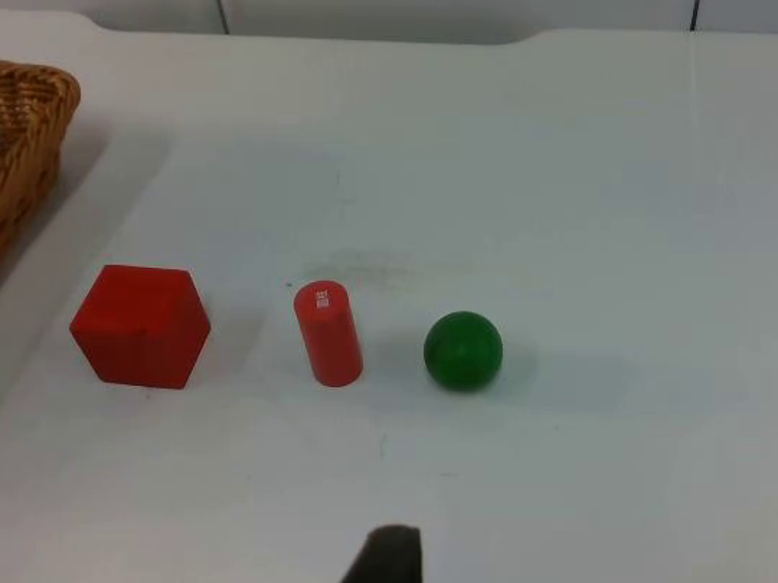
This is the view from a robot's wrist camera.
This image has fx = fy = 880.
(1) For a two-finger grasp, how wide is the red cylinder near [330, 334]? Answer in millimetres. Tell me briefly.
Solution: The width of the red cylinder near [330, 334] is 28 millimetres.
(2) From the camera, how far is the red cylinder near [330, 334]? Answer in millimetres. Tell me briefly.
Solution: Relative to the camera, the red cylinder near [330, 334] sits at a depth of 458 millimetres.
